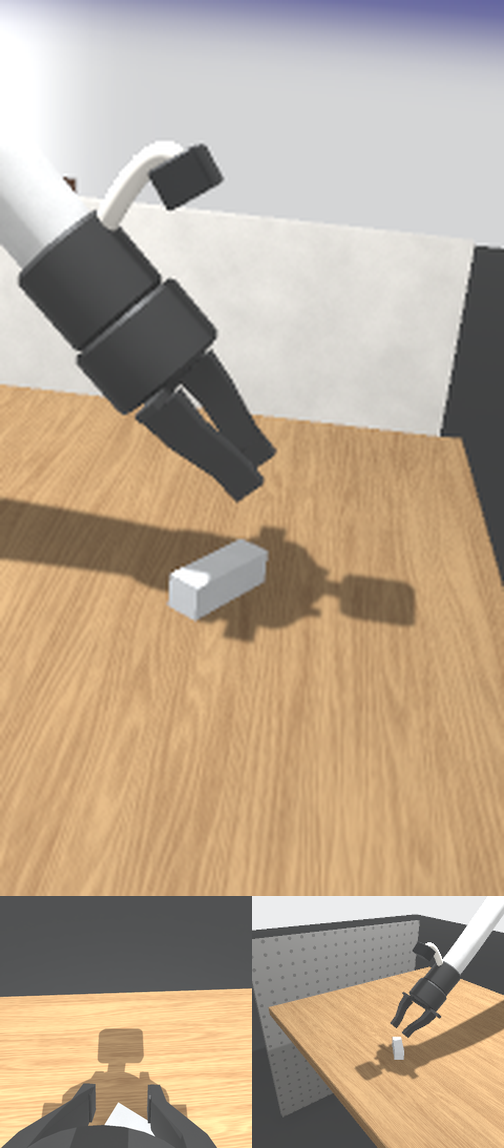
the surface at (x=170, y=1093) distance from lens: 23 centimetres
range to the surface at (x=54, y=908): 157 centimetres
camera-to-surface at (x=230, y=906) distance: 159 centimetres
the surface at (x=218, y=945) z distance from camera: 133 centimetres
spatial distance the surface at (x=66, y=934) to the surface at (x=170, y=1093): 138 centimetres
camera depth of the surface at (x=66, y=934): 140 centimetres
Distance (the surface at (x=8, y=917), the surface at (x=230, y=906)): 155 centimetres
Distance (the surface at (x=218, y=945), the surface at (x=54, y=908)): 113 centimetres
